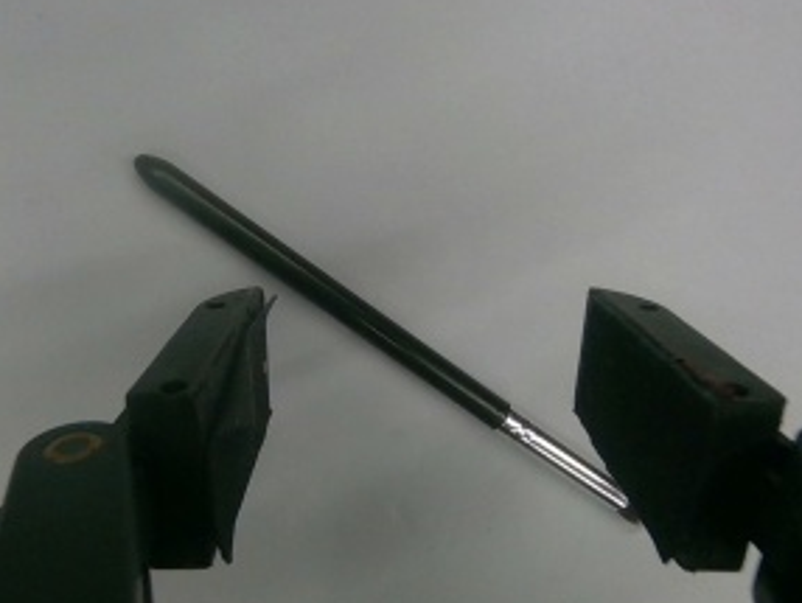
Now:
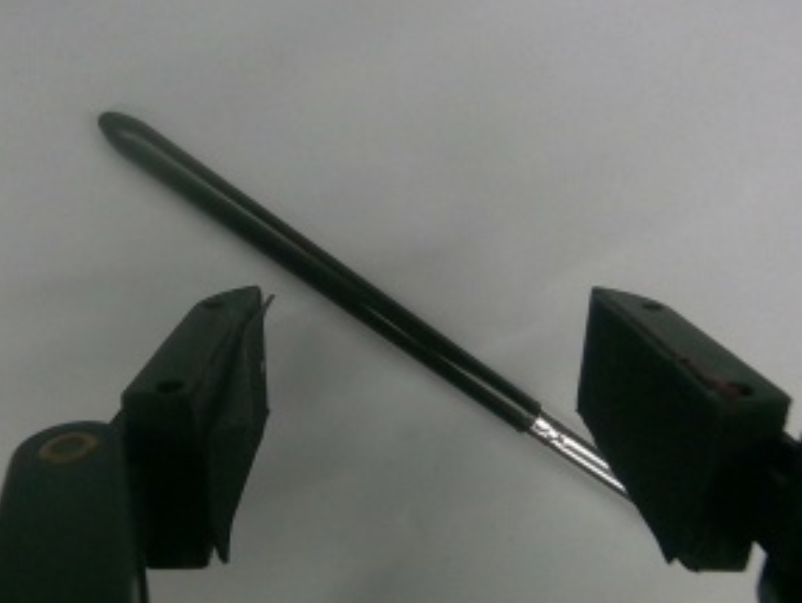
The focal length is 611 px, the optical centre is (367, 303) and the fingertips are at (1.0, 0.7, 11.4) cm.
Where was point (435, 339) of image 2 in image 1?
[414, 345]
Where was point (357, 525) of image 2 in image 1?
[350, 520]
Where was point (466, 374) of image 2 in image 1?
[444, 376]
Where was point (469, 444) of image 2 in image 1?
[449, 441]
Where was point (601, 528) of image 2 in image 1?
[572, 521]
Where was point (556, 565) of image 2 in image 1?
[531, 555]
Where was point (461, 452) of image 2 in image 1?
[442, 450]
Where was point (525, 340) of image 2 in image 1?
[500, 341]
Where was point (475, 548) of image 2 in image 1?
[456, 539]
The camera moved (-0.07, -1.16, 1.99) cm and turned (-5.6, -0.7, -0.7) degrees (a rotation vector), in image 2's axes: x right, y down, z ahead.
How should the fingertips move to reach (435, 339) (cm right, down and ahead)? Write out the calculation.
Same point in image 1: (414, 345)
Lens distortion: small
With the camera's turn undone = (414, 345) rotated by (5.6, 0.7, 0.7) degrees = (421, 286)
Disparity in y = 286 - 339 = -53 px
Pixels from centre = 286 - 303 = -17 px
Depth = (focal length · move down - pixels from centre · move ahead) / disparity = (611 · (-1.16) - (-17) · 1.99) / (-53) = (-708.76 - (-33.83)) / (-53) = -674.93 / (-53) = 12.7 cm
Right of the camera = (x - centre x) · depth / focal length = (435 - 367) · 12.7 / 611 = 1.4 cm
Down from the camera = (y - centre y) · depth / focal length = (339 - 303) · 12.7 / 611 = 0.7 cm
Offset = (right, down, depth) - fingertips = (1.4, 0.7, 12.7) - (1.0, 0.7, 11.4) = (0.4, 0.0, 1.3) cm
Would closing now pinch that exact spot? maybe
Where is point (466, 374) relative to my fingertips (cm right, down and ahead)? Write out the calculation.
Same point in image 1: (444, 376)
Lens distortion: small
With the camera's turn undone = (444, 376) rotated by (5.6, 0.7, 0.7) degrees = (451, 317)
Disparity in y = 317 - 374 = -57 px
Pixels from centre = 317 - 303 = 14 px
Depth = (focal length · move down - pixels from centre · move ahead) / disparity = (611 · (-1.16) - 14 · 1.99) / (-57) = (-708.76 - 27.86) / (-57) = -736.62 / (-57) = 12.9 cm
Right of the camera = (x - centre x) · depth / focal length = (466 - 367) · 12.9 / 611 = 2.1 cm
Down from the camera = (y - centre y) · depth / focal length = (374 - 303) · 12.9 / 611 = 1.5 cm
Offset = (right, down, depth) - fingertips = (2.1, 1.5, 12.9) - (1.0, 0.7, 11.4) = (1.1, 0.8, 1.5) cm
Would closing now pinch that exact spot? maybe
